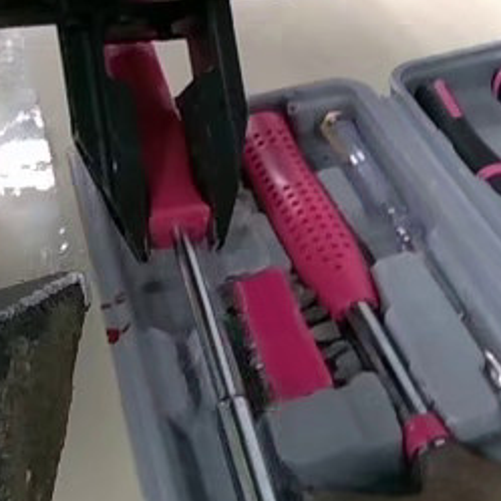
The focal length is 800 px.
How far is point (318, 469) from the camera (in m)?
0.20
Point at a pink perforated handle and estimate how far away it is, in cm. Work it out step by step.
Position in the image: (318, 244)
Edge pixels: (278, 232), (330, 202)
Size in pixels = √((330 - 278)² + (232 - 202)²) = 60 px
Physical size ≈ 2.0 cm
Depth = focal length × physical size / size in pixels = 800 × 2.0 / 60 = 26.7 cm
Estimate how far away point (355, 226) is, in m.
0.27
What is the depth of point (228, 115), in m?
0.23
